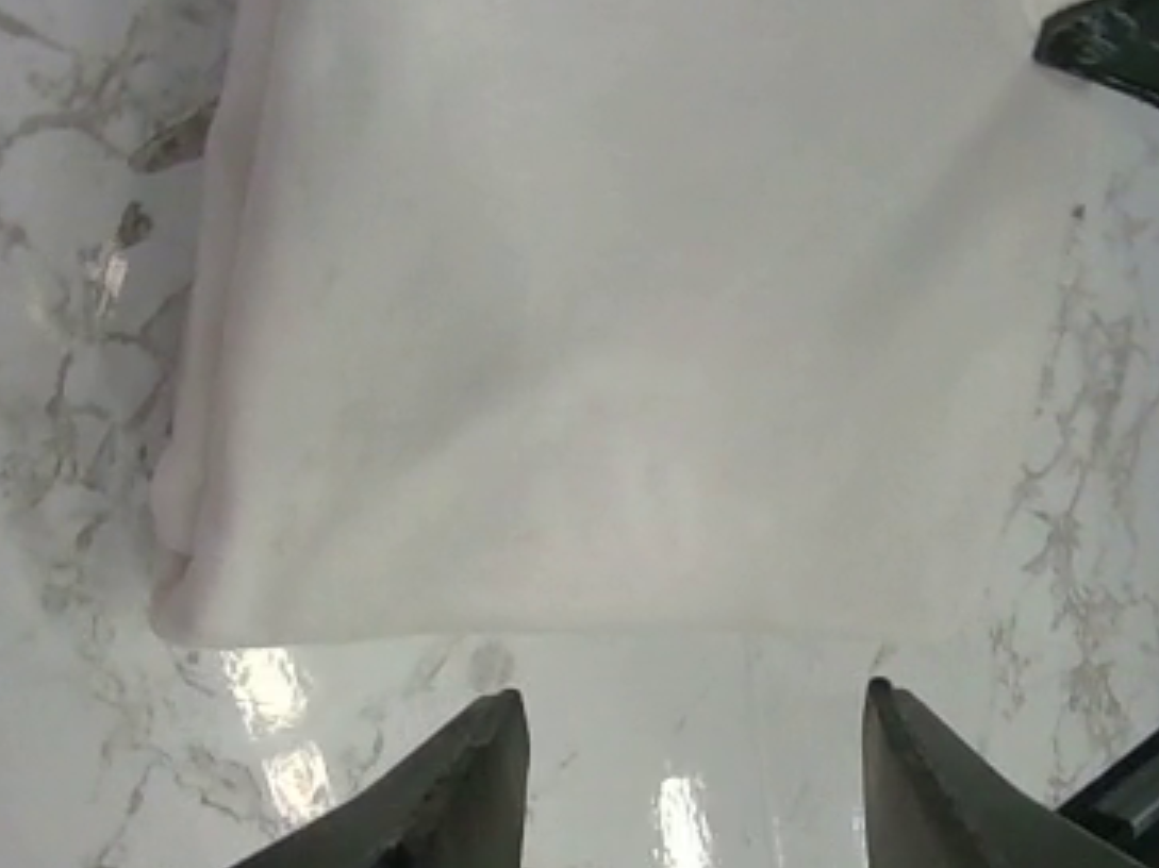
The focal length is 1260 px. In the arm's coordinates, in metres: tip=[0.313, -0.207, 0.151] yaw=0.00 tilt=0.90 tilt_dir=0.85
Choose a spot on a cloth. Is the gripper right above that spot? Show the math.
Cloth: at (643, 167)
Going straight down, the gripper lands at: (279, 526)
Offset right in the image: about 0.089 m
Offset up in the image: about 0.069 m
Image right, in the arm's axes = (cos(yaw), sin(yaw)) = (cos(0.00), sin(0.00)) = (1.000, 0.000)
Image up, in the arm's axes = (-sin(yaw), cos(yaw)) = (0.000, 1.000)
Move = offset right * image right + offset up * image up = 0.089 * (1.000, 0.000) + 0.069 * (0.000, 1.000) = (0.089, 0.069) m
New position = tip + move = (0.313, -0.207) + (0.089, 0.069) = (0.402, -0.138) m
Length of the move = sqrt(0.089^2 + 0.069^2) = 0.113 m
Lined up (within 0.02 m)? 0.113 >= 0.02, so no
